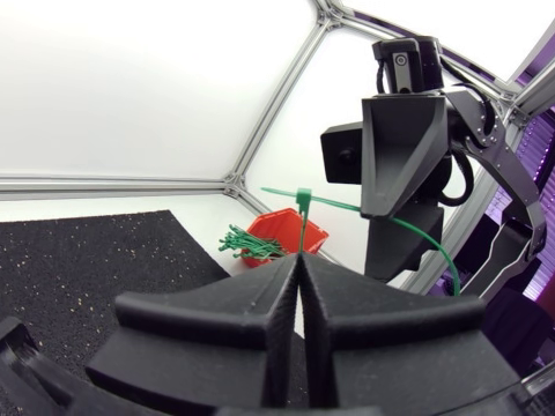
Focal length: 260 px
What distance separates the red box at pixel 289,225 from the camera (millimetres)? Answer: 767 mm
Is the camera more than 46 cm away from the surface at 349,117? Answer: yes
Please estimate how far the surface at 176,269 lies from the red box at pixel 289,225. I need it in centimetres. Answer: 38.0 cm
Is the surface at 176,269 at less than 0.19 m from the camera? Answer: no
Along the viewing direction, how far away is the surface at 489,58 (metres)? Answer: 0.433 m
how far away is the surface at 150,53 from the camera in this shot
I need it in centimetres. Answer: 45.2 cm
